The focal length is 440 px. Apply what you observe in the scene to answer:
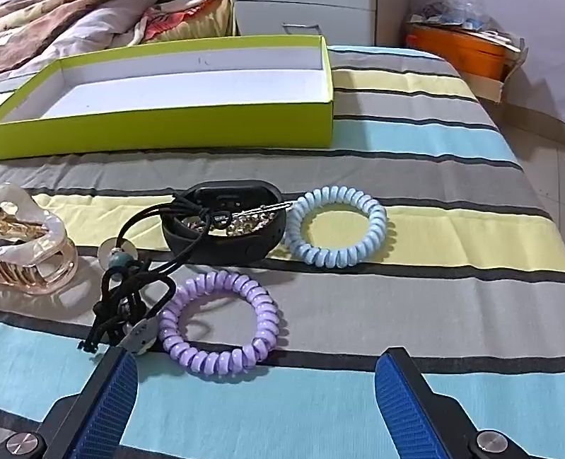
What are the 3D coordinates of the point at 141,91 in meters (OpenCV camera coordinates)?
(-0.128, -0.128, 0.371)

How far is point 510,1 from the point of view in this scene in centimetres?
110.0

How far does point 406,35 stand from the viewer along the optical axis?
1159 mm

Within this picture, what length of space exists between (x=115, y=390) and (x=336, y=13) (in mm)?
1055

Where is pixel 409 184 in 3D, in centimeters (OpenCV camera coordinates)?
(7.7, -2.7, 25.4)

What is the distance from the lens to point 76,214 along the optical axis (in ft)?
0.801

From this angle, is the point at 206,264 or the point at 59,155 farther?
the point at 59,155

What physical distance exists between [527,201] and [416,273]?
4.09 inches

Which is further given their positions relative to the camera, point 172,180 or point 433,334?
point 172,180

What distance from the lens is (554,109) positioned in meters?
1.231

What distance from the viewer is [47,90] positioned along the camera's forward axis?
0.377m

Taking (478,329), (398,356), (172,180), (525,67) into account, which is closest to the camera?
(398,356)

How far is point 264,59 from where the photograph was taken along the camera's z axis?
0.391 meters

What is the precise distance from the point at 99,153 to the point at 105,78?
0.155 metres

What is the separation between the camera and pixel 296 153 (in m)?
0.284

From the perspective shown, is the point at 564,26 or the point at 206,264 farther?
the point at 564,26

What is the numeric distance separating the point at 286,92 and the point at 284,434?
283mm

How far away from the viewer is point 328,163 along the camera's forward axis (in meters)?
0.274

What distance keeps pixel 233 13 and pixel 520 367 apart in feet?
3.778

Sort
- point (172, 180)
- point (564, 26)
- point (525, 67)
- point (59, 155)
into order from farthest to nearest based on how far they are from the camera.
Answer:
point (525, 67)
point (564, 26)
point (59, 155)
point (172, 180)

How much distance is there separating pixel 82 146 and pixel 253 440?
0.802 feet

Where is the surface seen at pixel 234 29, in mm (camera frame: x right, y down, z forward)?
(-125, -553, 1108)

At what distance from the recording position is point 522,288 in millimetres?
191
